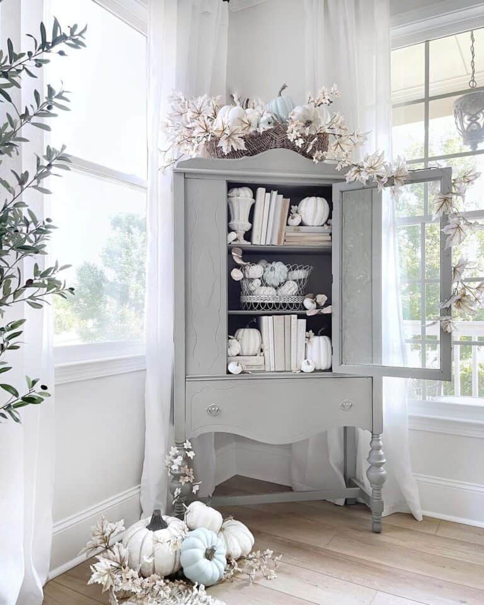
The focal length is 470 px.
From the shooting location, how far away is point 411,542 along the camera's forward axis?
6.63ft

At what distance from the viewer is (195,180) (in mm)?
1974

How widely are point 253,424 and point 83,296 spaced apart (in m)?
0.89

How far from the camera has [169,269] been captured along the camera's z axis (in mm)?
2176

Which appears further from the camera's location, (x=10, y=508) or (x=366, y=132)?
(x=366, y=132)

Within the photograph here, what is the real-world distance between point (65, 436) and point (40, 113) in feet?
3.96

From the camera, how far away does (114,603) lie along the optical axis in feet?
4.97

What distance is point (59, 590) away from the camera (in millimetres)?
1662

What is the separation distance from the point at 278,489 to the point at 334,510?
0.39m

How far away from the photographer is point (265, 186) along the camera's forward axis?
2.19 m

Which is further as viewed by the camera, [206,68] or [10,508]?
[206,68]

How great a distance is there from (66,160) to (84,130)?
859 millimetres

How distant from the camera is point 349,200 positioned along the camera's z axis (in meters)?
2.08

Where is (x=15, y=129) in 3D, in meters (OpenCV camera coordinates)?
(-0.55, -0.42, 1.13)

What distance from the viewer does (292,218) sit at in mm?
2152

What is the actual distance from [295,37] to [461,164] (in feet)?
3.81

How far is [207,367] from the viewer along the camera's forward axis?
198cm

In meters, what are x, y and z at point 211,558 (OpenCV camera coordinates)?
(-0.11, 0.91, 1.67)

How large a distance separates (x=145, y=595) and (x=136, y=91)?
2.09m

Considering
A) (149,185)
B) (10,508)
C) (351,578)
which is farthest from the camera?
(149,185)

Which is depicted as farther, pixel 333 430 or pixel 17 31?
pixel 333 430

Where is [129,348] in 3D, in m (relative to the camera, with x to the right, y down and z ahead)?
(-0.52, 0.21, 2.18)

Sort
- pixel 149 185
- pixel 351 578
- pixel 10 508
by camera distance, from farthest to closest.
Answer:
pixel 149 185
pixel 351 578
pixel 10 508
